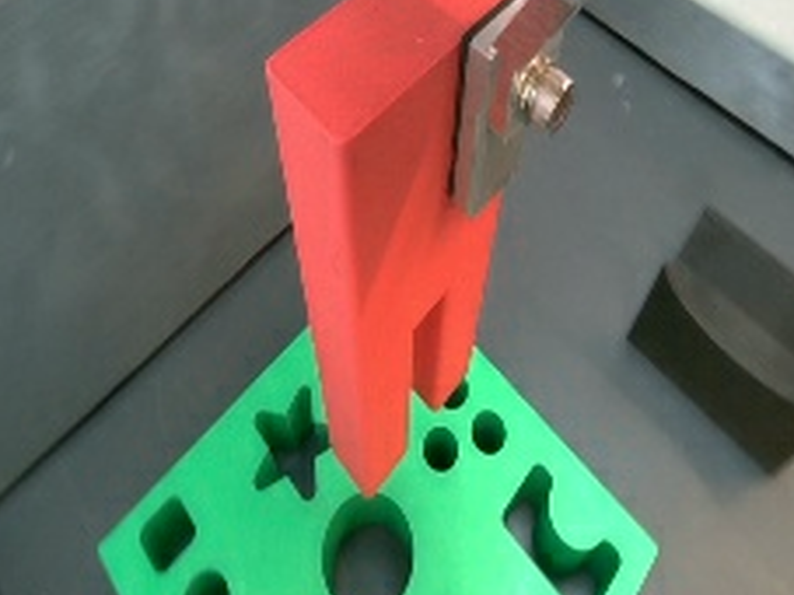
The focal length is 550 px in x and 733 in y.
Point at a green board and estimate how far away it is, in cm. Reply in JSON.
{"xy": [484, 579], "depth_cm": 30.2}
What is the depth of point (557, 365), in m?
0.415
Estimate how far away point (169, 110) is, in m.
0.377
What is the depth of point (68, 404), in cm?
38.3
